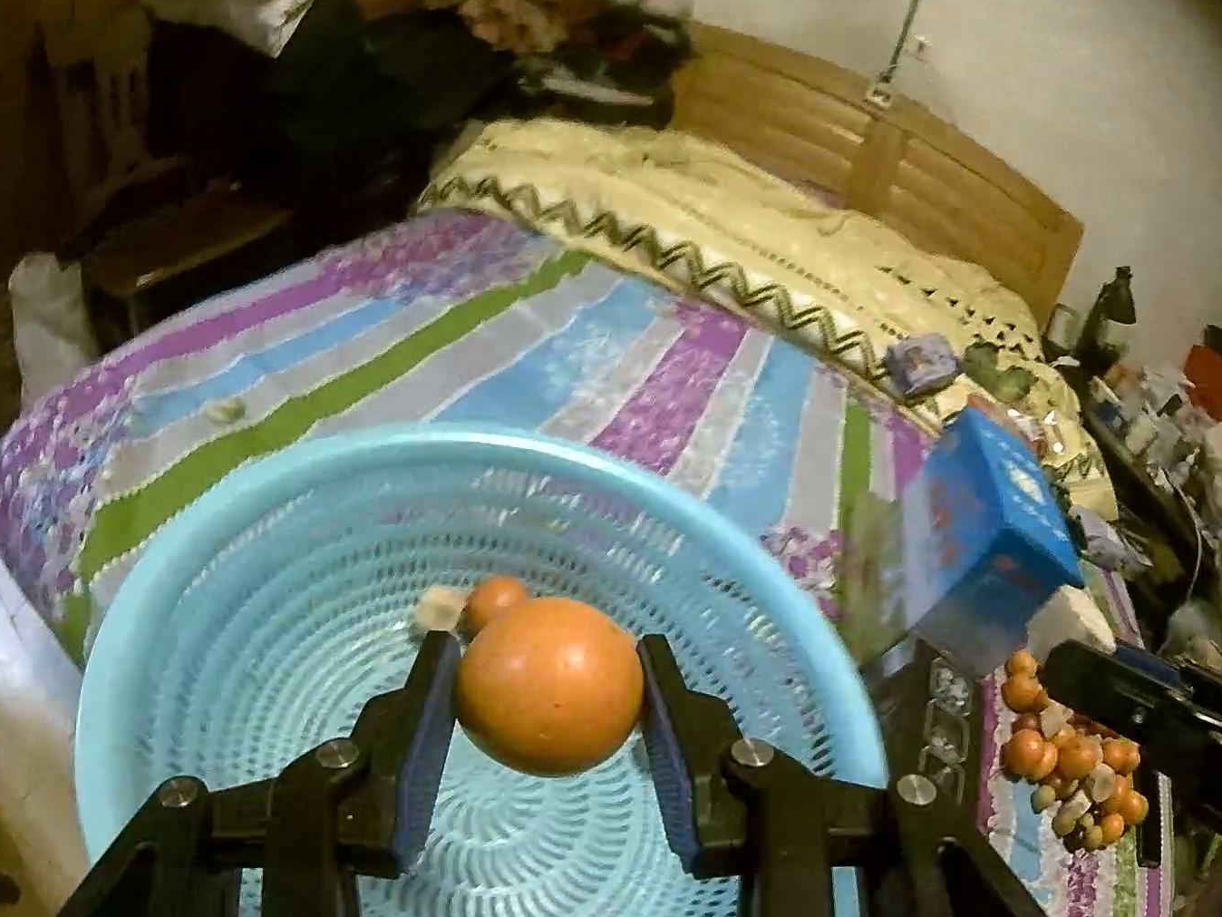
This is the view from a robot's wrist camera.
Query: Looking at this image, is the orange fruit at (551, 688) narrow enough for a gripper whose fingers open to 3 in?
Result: Yes
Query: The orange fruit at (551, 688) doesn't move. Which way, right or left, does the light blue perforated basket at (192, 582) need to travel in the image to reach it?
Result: Right
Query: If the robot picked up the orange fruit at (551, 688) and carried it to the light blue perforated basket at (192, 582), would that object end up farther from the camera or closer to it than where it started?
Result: Farther
